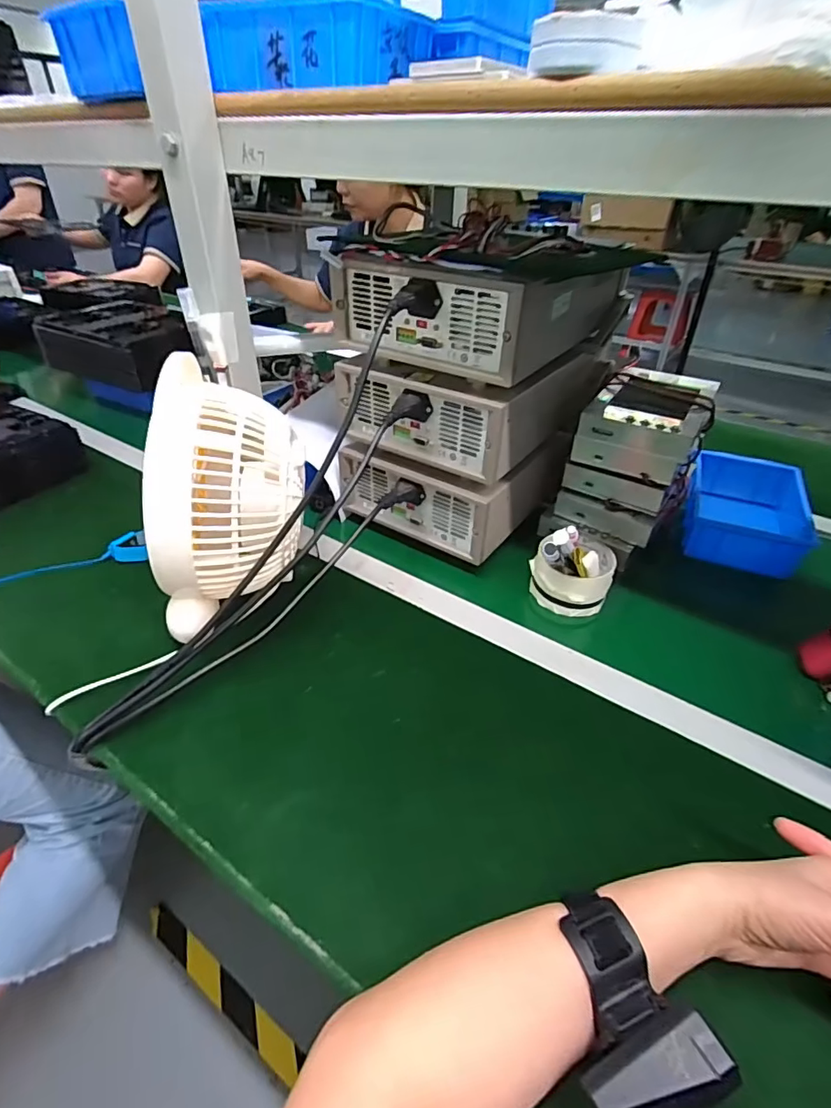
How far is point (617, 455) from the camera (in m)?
0.606
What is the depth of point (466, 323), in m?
0.554
